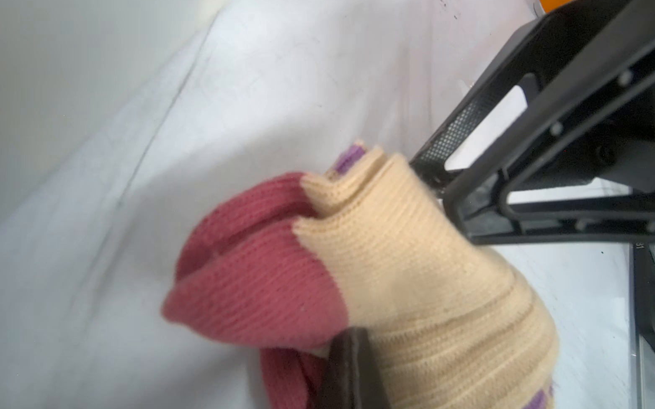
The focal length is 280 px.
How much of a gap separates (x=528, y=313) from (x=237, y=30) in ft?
0.498

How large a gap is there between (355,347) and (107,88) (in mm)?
102

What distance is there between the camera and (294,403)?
8.6 cm

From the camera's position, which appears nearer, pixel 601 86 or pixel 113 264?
pixel 601 86

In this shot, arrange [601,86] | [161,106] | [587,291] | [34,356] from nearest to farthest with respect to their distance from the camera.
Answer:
[601,86]
[34,356]
[161,106]
[587,291]

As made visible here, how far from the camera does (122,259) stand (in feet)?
0.295

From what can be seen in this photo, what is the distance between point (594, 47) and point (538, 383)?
0.087m

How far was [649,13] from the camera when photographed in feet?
0.177

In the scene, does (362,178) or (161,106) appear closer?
(362,178)

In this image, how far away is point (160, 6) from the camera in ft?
0.282

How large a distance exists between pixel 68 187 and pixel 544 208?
135 millimetres

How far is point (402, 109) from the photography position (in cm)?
16.0

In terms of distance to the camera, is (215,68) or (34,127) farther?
(215,68)

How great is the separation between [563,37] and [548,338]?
0.101 metres

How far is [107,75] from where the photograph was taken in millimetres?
84

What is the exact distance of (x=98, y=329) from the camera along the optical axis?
0.277ft

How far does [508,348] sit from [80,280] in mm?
122

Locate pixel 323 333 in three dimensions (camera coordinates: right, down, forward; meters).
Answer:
(-0.001, 0.033, 0.080)

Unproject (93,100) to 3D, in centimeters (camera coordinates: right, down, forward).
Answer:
(-6.6, -2.8, 8.5)

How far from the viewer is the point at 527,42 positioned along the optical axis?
9.5 cm

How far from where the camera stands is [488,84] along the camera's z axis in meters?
0.098

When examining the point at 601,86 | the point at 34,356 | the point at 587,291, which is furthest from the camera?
the point at 587,291

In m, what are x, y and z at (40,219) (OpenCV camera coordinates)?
(-0.078, 0.003, 0.085)
